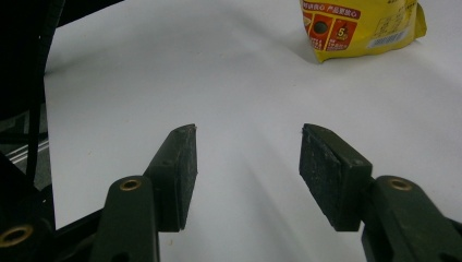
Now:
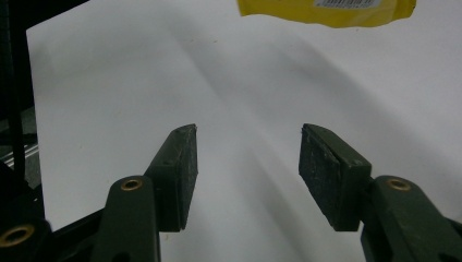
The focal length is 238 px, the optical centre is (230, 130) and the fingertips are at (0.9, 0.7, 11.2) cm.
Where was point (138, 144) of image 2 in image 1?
[143, 148]
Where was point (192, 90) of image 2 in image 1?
[196, 96]
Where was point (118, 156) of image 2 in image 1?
[123, 160]
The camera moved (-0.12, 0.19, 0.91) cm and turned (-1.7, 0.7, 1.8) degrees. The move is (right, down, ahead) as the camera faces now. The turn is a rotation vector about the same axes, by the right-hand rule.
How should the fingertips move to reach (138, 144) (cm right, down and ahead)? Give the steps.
Same point in image 1: (143, 148)
Lens distortion: small
With the camera's turn undone = (143, 148) rotated by (1.7, -0.7, -1.8) degrees = (140, 144)
Disparity in x = 140 − 138 = 2 px, too small to triangulate
Estimated depth ≈ 18.1 cm
Right of the camera = (x − centre x) × depth / focal length = (138 − 230) × 18.1 / 238 = -7.0 cm
Down from the camera = (y − centre y) × depth / focal length = (144 − 130) × 18.1 / 238 = 1.1 cm
Offset = (right, down, depth) − fingertips = (-7.0, 1.1, 18.1) − (0.9, 0.7, 11.2) = (-7.9, 0.4, 6.9) cm
Between the fingers? no
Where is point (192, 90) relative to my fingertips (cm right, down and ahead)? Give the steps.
Same point in image 1: (196, 96)
Lens distortion: small
With the camera's turn undone = (196, 96) rotated by (1.7, -0.7, -1.8) degrees = (192, 90)
Disparity in x = 192 − 192 = 0 px, too small to triangulate
Estimated depth ≈ 20.3 cm
Right of the camera = (x − centre x) × depth / focal length = (192 − 230) × 20.3 / 238 = -3.2 cm
Down from the camera = (y − centre y) × depth / focal length = (90 − 130) × 20.3 / 238 = -3.4 cm
Offset = (right, down, depth) − fingertips = (-3.2, -3.4, 20.3) − (0.9, 0.7, 11.2) = (-4.1, -4.1, 9.1) cm
Between the fingers? no
